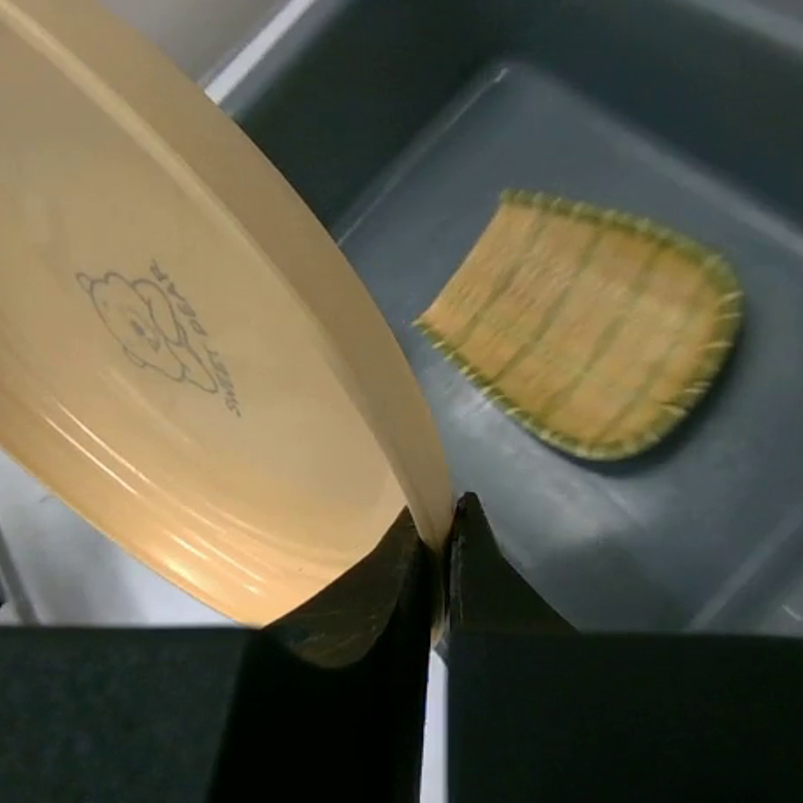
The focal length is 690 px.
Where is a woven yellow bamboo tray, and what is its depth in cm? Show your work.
Position in the image: (589, 317)
Edge pixels: (517, 420), (653, 221)
Size in the image = √((653 - 517)² + (420 - 221)²) = 241 px
Physical size ≈ 16.4 cm
Depth = focal length × physical size / size in the image = 690 × 16.4 / 241 = 47.0 cm
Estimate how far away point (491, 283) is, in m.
0.500
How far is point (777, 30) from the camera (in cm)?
35.9
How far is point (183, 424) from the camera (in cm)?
19.9
